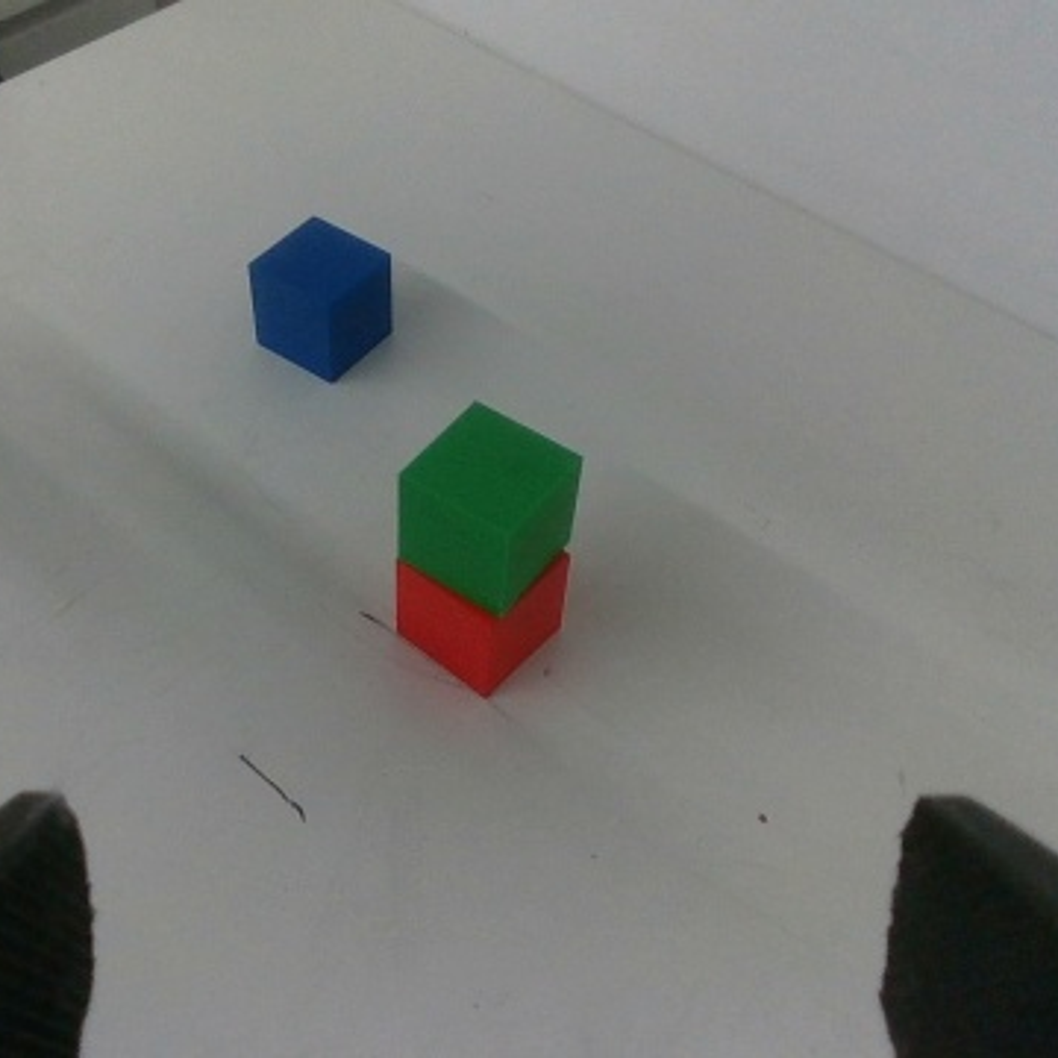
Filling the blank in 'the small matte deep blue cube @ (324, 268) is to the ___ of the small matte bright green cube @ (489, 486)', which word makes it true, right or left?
left
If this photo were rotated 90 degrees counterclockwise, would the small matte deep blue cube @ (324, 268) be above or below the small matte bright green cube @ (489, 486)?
below
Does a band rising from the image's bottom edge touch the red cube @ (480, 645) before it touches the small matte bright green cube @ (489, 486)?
yes
